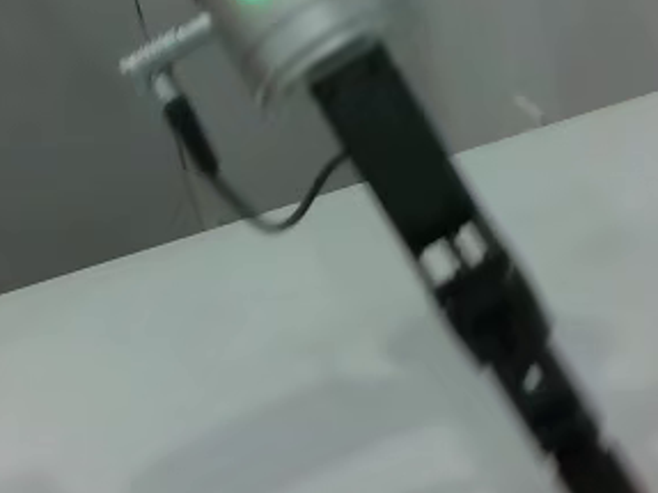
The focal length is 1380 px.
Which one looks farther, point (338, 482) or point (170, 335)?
point (170, 335)

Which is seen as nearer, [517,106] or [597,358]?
[597,358]

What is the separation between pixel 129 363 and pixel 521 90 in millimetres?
896

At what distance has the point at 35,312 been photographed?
0.73 metres

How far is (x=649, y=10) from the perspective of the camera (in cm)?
115.3

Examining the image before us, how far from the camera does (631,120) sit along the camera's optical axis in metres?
0.79

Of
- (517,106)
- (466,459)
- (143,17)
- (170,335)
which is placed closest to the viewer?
(466,459)

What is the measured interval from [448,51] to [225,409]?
1.10 metres

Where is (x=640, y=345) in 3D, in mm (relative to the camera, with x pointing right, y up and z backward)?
(129, -41, -579)

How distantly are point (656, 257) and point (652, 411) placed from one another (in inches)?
4.86

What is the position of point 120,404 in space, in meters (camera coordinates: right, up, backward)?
(-0.095, -0.072, -0.627)

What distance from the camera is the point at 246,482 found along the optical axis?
0.55 m

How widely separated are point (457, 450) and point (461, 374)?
5.5 cm

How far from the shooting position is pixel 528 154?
779 mm

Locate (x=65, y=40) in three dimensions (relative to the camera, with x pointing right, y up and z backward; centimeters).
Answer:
(-33.0, 25.8, -173.0)

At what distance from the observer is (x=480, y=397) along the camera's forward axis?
22.46 inches

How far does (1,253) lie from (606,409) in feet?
4.61

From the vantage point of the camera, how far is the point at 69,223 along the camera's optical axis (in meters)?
1.83

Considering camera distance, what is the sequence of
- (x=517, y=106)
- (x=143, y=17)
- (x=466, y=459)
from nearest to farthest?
(x=466, y=459), (x=517, y=106), (x=143, y=17)

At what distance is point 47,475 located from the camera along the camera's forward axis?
0.58m

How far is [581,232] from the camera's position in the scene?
679mm

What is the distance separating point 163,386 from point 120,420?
0.095 ft

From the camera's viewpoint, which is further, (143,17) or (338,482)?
(143,17)
